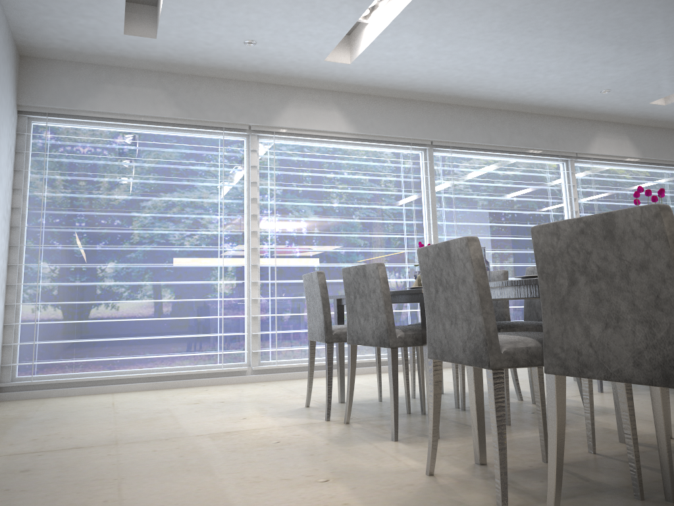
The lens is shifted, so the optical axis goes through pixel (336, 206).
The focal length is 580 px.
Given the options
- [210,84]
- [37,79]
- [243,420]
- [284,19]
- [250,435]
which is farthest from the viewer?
[210,84]

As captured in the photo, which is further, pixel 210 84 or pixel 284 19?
pixel 210 84

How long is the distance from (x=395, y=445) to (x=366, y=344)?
1.58 feet

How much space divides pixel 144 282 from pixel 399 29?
2.69 metres

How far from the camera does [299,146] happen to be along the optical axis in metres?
5.25

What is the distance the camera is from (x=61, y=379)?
4.20 metres

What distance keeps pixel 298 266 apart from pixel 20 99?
252 cm

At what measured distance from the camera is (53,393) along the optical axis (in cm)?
409

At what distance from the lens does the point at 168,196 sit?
4.76m

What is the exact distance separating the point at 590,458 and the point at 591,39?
10.9 feet

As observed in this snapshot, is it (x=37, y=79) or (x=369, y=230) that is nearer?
(x=37, y=79)

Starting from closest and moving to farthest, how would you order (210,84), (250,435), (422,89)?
(250,435) → (210,84) → (422,89)

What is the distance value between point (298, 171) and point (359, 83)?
945 millimetres

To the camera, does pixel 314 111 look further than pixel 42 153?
Yes

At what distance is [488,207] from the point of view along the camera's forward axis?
5730 millimetres

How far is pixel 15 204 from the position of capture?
14.0ft

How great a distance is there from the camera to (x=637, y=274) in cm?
126

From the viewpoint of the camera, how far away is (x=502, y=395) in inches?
63.4

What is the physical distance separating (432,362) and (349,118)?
11.7ft

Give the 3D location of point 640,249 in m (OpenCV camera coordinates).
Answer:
(0.65, 0.09, 1.25)

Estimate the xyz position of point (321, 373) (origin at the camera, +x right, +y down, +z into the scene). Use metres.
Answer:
(-0.13, 1.37, 4.80)

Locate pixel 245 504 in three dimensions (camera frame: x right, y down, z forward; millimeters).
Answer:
(-269, 876, 1717)

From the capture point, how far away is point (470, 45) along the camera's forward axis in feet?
14.6
